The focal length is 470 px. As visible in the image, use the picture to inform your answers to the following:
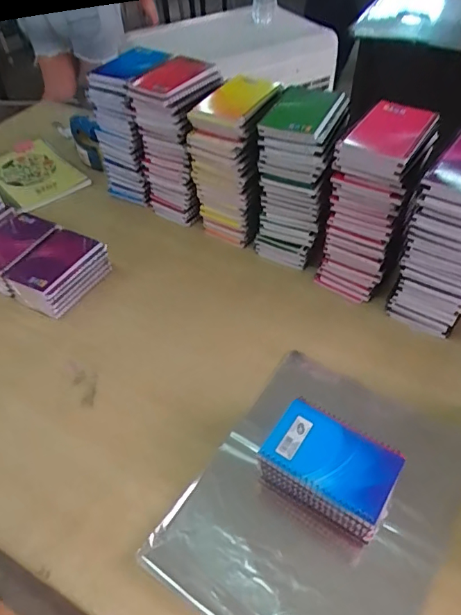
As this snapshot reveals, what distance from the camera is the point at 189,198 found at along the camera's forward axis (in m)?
0.860

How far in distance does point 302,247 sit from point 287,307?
0.390ft

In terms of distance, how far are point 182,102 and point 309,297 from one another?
1.222ft

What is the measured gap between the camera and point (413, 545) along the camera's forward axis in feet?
1.567

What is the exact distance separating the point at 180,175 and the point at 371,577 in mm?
661

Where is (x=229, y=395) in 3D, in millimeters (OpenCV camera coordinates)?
(-1, 117, 623)

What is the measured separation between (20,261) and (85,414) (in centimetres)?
30.0

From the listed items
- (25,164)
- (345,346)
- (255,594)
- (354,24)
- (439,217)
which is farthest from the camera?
(354,24)

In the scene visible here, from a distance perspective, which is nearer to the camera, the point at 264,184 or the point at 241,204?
the point at 264,184

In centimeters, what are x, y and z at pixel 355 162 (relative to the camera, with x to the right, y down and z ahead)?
(16.4, -19.0, 61.1)

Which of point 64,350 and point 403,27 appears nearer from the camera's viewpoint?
point 64,350

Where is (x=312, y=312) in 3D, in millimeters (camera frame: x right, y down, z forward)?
(123, 7, 705)

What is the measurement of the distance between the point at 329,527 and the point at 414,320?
13.30 inches

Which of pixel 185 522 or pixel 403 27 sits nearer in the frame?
pixel 185 522

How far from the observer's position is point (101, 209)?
3.133 ft

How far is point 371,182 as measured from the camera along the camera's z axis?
0.624 meters

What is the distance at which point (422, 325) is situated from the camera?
2.288 feet

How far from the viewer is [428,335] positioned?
0.691 metres

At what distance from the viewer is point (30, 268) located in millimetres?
758

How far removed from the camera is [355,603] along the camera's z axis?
447 millimetres

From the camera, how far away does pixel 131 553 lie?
487mm

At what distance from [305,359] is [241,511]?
22.7cm

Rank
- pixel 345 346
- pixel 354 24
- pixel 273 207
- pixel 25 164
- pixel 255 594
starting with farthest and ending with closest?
pixel 354 24 > pixel 25 164 > pixel 273 207 > pixel 345 346 > pixel 255 594
